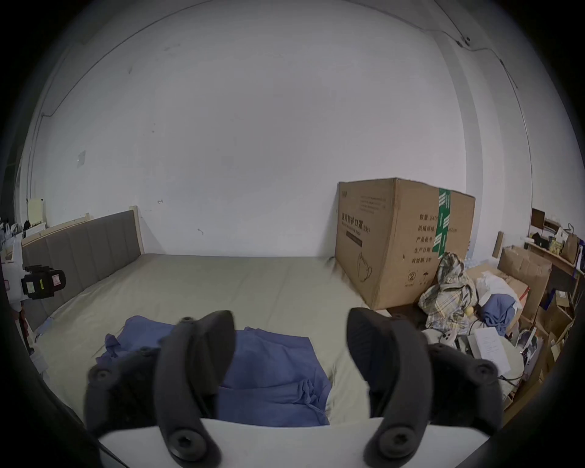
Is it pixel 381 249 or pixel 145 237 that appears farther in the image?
pixel 145 237

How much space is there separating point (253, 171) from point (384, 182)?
770 millimetres

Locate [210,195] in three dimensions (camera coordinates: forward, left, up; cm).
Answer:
(102.8, 53.0, 25.4)

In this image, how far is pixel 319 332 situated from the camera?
49.4 cm

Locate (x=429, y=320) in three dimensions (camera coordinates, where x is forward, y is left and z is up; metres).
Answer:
(0.448, -0.495, -0.310)

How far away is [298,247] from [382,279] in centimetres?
66.0

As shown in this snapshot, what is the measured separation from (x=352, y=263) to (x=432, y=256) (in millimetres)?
395

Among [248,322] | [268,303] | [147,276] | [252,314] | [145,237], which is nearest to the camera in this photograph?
[248,322]

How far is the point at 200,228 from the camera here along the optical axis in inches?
42.34

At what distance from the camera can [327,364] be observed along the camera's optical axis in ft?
1.22

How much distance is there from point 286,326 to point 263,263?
0.53 metres

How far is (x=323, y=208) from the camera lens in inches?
43.31

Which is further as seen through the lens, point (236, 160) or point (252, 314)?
point (236, 160)

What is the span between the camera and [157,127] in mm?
855

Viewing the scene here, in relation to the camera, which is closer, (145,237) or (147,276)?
(147,276)

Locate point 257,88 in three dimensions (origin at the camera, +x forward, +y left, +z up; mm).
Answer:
(860, 232, 958)

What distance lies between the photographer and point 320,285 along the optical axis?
794 millimetres

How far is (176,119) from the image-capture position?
863mm

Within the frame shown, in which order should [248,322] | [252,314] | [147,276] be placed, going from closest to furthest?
[248,322] → [252,314] → [147,276]

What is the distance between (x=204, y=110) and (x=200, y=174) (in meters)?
0.46

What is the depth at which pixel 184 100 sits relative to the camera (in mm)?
825

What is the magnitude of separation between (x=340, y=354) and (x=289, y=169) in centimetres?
97.8

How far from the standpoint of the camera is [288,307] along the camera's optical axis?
624 millimetres
